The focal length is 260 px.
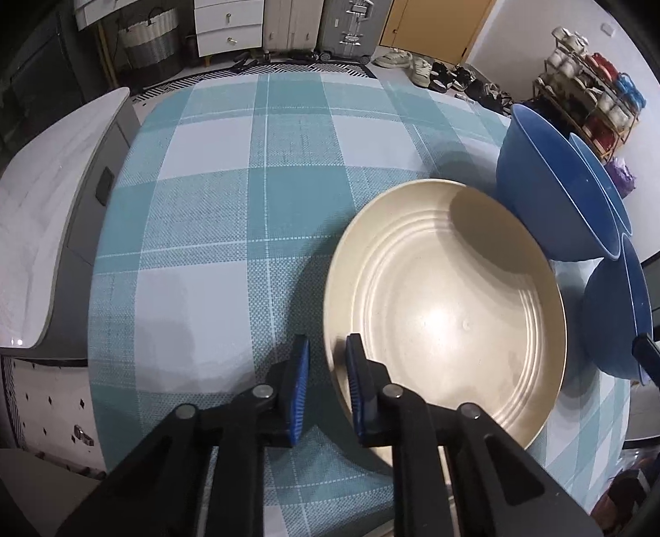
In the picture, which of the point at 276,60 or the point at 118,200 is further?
the point at 276,60

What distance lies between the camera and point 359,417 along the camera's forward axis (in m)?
0.07

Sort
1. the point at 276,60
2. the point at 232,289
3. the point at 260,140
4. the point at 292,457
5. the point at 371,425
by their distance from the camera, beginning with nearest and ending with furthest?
the point at 371,425, the point at 292,457, the point at 232,289, the point at 260,140, the point at 276,60

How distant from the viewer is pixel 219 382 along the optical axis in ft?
0.40

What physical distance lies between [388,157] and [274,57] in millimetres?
1406

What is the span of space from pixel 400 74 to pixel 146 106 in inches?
56.79

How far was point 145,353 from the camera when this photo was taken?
0.386 feet

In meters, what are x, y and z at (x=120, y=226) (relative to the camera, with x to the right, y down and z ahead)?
(-0.156, -0.033, 0.143)

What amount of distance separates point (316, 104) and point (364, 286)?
196 millimetres

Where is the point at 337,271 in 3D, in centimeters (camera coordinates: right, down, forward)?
(0.4, 0.1, 13.2)

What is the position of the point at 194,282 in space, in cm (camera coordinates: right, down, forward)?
(-8.2, 0.8, 14.0)

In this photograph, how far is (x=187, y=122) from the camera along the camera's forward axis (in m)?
0.19

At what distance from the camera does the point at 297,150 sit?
193 millimetres

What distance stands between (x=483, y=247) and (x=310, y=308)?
140 mm

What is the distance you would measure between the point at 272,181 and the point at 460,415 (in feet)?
0.58

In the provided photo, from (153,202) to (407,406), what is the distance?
0.661 feet

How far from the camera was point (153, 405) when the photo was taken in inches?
4.20

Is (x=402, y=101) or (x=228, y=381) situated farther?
(x=402, y=101)

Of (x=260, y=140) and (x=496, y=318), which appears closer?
(x=496, y=318)

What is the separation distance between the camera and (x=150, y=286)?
0.13 meters

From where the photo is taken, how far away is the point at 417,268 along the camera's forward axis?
0.523ft

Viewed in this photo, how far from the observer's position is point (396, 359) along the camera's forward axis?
0.14 metres

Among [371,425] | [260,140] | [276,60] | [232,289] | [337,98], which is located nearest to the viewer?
[371,425]
